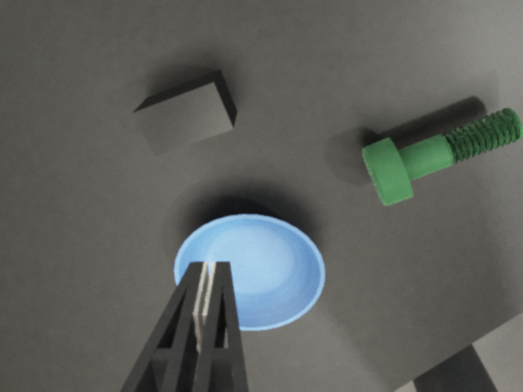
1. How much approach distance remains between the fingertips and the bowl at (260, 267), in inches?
~6.3 in
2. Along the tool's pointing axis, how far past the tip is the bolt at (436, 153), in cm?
~13.1 cm
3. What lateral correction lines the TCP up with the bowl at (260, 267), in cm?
Right: 1.0 cm
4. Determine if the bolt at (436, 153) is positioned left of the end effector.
No
